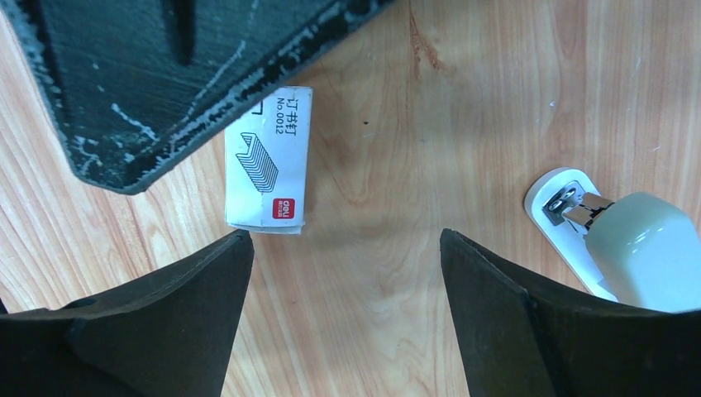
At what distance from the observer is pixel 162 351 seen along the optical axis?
7.9cm

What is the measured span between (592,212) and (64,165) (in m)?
0.213

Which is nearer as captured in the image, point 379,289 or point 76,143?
point 76,143

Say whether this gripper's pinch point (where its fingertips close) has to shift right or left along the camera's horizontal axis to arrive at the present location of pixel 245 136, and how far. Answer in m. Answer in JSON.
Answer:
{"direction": "left", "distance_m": 0.031}

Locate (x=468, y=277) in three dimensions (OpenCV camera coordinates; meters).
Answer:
(0.039, 0.026, 0.114)

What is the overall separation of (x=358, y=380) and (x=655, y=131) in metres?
0.189

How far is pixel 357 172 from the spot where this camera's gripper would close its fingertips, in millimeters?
31

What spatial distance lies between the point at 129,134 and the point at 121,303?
3.9 cm

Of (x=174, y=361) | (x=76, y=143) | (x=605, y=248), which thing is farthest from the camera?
(x=605, y=248)

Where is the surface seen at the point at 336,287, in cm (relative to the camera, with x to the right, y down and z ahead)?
(-0.5, 4.4, 17.1)

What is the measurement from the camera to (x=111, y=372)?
0.207 feet

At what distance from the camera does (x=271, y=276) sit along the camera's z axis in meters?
0.166

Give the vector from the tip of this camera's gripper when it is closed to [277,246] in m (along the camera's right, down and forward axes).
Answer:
(-0.026, 0.005, 0.013)

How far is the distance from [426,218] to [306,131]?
2.77 inches

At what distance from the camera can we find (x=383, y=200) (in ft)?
0.528

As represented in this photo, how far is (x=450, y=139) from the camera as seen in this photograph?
15.6 centimetres

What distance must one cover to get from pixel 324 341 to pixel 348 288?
0.107 ft

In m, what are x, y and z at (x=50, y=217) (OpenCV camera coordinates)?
(-0.126, 0.009, 0.149)

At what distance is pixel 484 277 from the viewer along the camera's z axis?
10.1cm

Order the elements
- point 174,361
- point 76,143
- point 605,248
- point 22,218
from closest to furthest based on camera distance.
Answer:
1. point 76,143
2. point 174,361
3. point 605,248
4. point 22,218

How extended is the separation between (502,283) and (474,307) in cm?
2.3

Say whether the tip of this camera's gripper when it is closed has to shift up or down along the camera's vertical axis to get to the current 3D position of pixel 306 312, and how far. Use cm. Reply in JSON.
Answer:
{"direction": "down", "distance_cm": 3.9}

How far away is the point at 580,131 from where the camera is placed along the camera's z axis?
0.160 m

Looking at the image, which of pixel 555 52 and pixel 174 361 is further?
pixel 555 52

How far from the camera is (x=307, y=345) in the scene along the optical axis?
0.179m

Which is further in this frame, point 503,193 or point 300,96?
point 503,193

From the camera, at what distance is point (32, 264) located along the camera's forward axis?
0.504ft
